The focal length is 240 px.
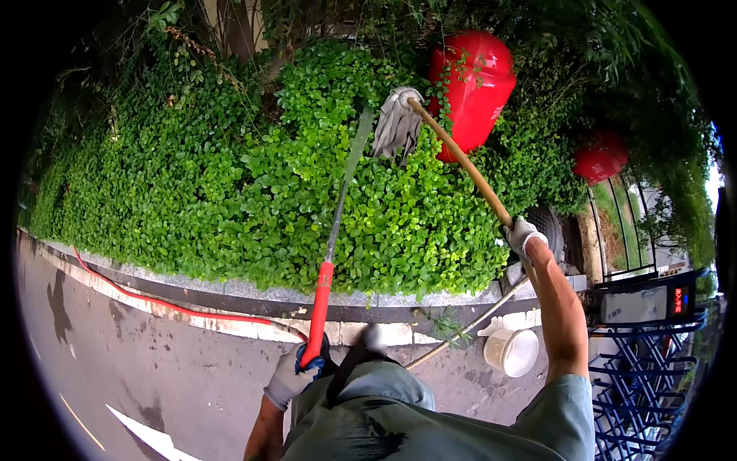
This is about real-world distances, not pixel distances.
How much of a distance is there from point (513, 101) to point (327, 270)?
1.727m

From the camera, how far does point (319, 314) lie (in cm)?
44.5

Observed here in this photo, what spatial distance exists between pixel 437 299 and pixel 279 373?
3.511 ft

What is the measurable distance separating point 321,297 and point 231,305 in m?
1.066

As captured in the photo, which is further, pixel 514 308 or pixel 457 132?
pixel 514 308

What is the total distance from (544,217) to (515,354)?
1.073 metres

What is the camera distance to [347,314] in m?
1.278

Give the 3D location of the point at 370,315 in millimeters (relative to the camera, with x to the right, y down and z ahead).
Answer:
(-14, 429, 1291)

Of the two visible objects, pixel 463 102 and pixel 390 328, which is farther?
pixel 390 328

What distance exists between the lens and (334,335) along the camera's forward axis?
4.029ft

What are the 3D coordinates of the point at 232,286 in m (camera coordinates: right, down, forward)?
(-0.789, 0.261, 1.133)

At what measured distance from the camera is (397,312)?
1306mm

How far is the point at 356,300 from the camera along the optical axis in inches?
48.12

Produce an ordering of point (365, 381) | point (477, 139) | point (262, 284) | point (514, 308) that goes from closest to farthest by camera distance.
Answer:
point (365, 381) → point (262, 284) → point (477, 139) → point (514, 308)

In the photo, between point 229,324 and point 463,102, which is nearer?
point 463,102

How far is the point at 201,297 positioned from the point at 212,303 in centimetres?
9.9

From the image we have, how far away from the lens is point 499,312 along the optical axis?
4.546 feet

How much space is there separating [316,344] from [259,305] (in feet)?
3.194

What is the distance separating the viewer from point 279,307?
4.006ft

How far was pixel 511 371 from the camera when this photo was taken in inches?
42.01

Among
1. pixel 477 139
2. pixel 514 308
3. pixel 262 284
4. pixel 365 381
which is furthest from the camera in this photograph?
pixel 514 308

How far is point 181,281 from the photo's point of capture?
106.8 cm

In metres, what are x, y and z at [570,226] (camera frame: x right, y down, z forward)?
(1.965, -0.132, 1.737)
